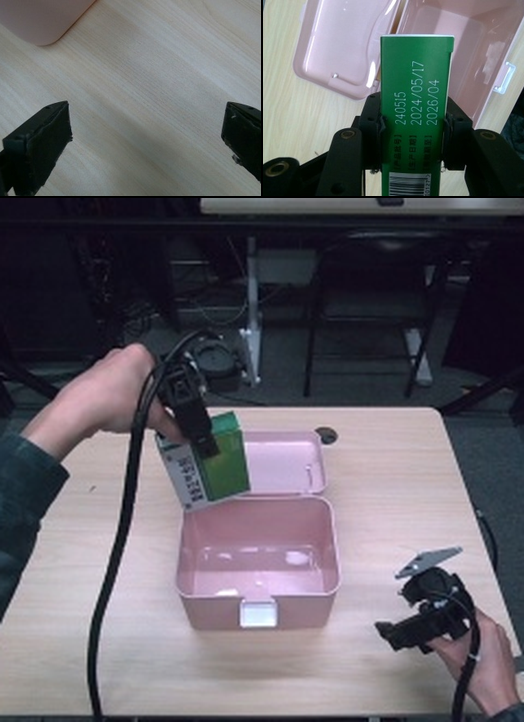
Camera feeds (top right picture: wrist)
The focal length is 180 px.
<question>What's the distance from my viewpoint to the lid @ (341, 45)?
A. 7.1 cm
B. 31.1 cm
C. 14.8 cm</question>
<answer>B.</answer>
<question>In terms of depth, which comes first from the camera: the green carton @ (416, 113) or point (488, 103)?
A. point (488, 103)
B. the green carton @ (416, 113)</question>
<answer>B.</answer>
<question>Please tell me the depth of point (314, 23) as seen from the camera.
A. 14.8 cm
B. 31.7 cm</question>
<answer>B.</answer>
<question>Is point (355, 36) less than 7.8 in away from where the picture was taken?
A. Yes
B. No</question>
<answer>B.</answer>
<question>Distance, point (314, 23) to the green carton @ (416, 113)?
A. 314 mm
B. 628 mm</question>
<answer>A.</answer>
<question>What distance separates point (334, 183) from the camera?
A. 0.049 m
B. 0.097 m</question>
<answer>A.</answer>
